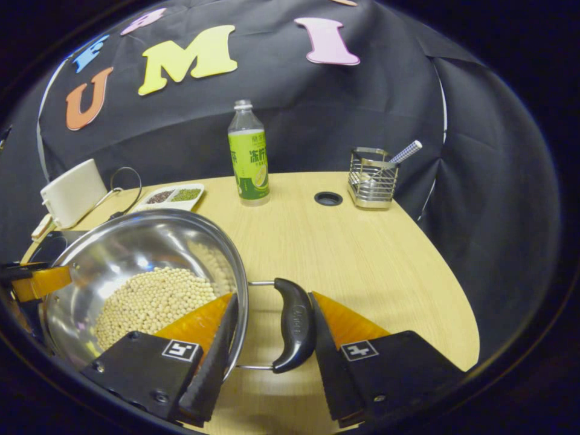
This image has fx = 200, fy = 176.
Is the gap between the camera and the point at (386, 272) smaller than 9.1 cm? Yes or no?
No
Is the gap between the camera and the point at (382, 281) smaller than 10 cm? Yes or no?
No
Is the gap between the camera and the pot located at (135, 248) smaller than 40 cm? Yes or no?
Yes
Is the gap between the camera and the point at (418, 228) smaller than 16 cm? Yes or no?
No
